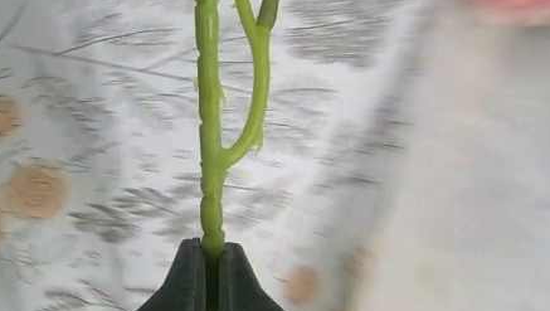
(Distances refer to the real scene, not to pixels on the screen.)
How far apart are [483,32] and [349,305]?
162 millimetres

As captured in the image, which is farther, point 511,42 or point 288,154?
point 511,42

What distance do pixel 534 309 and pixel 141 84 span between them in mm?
253

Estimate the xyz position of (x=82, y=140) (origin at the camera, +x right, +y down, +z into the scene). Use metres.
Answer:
(-0.093, -0.007, 0.253)

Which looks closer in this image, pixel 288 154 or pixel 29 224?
pixel 29 224

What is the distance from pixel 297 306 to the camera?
0.287m

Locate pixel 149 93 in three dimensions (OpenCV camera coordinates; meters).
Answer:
(-0.061, -0.030, 0.260)

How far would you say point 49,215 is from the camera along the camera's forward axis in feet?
0.826

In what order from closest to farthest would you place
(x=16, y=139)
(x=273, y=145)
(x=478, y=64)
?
(x=16, y=139) < (x=273, y=145) < (x=478, y=64)

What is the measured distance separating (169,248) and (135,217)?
0.077 ft

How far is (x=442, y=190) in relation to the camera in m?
0.301

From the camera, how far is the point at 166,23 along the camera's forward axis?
26.0cm

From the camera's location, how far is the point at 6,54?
9.54 inches

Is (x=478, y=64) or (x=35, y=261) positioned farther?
(x=478, y=64)

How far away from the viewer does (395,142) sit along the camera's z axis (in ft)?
0.960

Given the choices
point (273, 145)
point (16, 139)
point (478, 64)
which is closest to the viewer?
point (16, 139)

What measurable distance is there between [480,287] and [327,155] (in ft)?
0.387

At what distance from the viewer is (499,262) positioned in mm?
312

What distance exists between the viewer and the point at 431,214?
0.300m

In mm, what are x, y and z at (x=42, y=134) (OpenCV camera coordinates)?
(-111, -10, 248)

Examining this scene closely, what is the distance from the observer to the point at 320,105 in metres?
0.281

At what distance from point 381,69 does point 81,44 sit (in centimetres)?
15.1

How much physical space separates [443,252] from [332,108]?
102mm
